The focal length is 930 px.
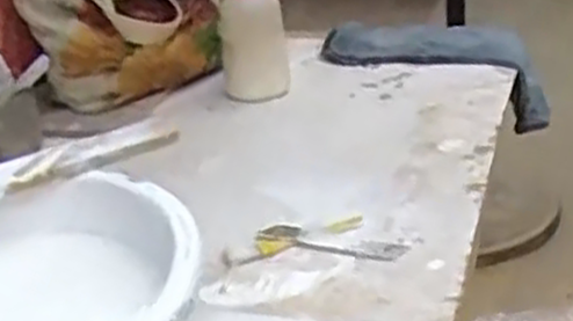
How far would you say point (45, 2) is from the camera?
32.55 inches

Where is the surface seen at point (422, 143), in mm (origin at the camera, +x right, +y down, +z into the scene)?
(113, -14, 765)

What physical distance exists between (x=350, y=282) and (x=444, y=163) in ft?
0.56

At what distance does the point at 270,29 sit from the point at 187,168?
0.541 ft

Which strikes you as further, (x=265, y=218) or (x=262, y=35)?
(x=262, y=35)

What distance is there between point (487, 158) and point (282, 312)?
23.3cm

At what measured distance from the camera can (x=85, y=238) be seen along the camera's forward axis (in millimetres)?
562

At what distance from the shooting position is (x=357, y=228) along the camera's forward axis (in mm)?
652

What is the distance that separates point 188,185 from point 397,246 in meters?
0.21

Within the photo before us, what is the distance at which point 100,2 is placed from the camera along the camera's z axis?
832 millimetres

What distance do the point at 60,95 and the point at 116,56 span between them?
6.5 cm

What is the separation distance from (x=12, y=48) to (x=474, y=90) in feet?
1.37

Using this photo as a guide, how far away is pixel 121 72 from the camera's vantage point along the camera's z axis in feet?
2.79

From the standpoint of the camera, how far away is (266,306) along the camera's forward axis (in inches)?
22.84

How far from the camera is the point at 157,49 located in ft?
2.83

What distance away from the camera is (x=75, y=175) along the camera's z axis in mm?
565

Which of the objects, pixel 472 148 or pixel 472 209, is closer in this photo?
pixel 472 209

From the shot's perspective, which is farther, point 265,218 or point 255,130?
point 255,130

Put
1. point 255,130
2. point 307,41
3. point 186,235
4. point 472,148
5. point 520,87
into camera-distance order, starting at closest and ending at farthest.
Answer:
point 186,235
point 472,148
point 255,130
point 520,87
point 307,41

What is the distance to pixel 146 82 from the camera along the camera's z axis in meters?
0.87

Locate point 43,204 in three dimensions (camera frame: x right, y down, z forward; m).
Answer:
(-0.142, 0.026, 0.562)

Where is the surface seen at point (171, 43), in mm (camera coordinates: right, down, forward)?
(-107, -110, 880)

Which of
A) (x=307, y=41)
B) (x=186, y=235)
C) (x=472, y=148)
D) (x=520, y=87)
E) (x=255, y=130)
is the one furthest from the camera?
(x=307, y=41)
